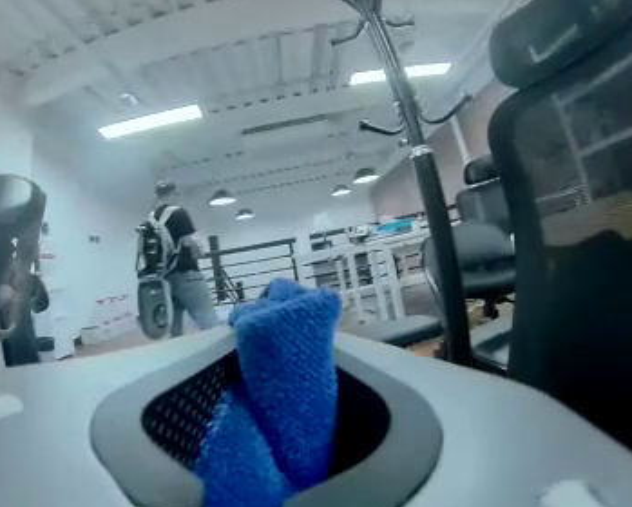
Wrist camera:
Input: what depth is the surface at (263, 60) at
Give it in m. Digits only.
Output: 2.569
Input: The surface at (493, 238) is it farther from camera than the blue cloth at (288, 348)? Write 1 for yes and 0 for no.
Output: 1
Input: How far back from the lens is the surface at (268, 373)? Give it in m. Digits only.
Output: 0.080
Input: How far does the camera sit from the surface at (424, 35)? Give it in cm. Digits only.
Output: 249.8
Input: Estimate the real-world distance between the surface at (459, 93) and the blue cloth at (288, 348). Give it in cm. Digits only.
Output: 483.3
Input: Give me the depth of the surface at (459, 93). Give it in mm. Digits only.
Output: 3596
